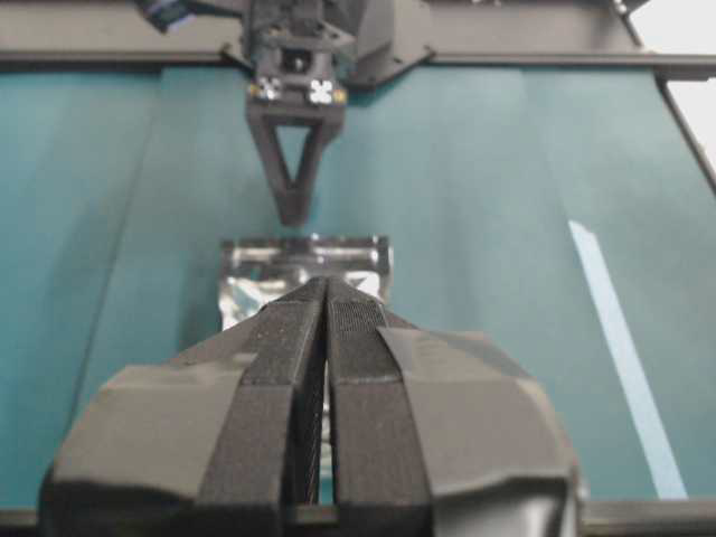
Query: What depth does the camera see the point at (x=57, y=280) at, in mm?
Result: That's 429 mm.
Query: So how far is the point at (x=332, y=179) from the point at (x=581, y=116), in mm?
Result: Approximately 215 mm.
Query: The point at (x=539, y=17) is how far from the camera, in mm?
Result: 700 mm or so.
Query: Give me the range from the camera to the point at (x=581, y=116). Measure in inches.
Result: 22 in from the camera.
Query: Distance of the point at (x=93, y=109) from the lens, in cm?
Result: Estimated at 57 cm.
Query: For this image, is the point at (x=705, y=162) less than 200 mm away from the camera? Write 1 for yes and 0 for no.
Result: 0
